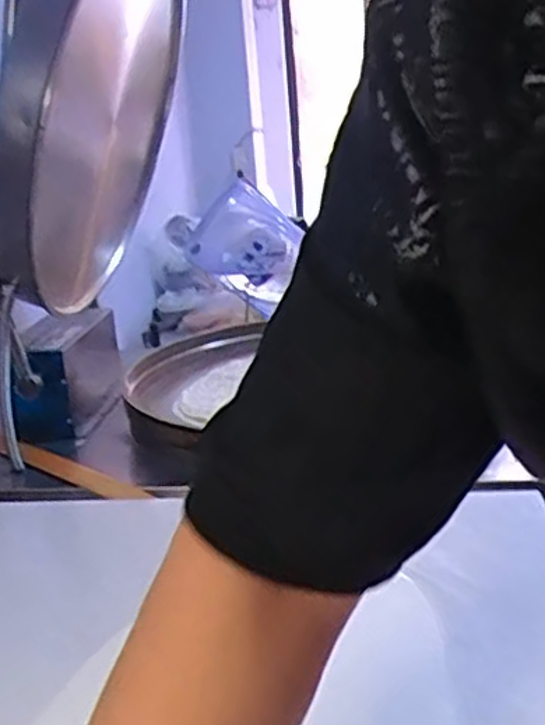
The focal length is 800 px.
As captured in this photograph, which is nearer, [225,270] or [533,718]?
[533,718]

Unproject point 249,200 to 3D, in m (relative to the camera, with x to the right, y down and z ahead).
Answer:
(-0.064, -0.449, 2.199)

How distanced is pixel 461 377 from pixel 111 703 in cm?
18.4

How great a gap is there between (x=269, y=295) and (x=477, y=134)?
202.1 centimetres

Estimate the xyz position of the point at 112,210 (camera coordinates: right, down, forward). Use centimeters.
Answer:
(-27.3, -26.0, 134.9)

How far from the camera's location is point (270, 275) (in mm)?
2225

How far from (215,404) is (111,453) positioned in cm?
18.3

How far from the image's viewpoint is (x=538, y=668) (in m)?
0.54

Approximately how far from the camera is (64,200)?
1.11 meters

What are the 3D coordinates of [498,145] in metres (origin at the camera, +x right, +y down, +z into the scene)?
(0.059, -0.057, 0.209)

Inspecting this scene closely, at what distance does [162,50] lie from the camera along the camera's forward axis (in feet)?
4.41

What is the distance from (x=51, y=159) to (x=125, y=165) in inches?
13.55

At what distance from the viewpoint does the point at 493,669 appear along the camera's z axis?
1.777 ft

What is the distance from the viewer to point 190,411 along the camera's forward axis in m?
1.18

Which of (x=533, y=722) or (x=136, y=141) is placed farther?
(x=136, y=141)

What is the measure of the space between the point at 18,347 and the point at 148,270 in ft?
4.39

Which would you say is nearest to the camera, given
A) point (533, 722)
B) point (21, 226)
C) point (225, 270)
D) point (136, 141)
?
point (533, 722)

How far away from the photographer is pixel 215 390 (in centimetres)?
124.0

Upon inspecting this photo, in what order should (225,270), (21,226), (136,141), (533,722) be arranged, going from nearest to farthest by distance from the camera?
(533,722) → (21,226) → (136,141) → (225,270)

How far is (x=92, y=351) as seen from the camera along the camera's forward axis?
1334 mm

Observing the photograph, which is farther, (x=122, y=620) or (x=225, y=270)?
(x=225, y=270)

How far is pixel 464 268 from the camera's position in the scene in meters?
0.23

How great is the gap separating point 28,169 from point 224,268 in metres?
1.20
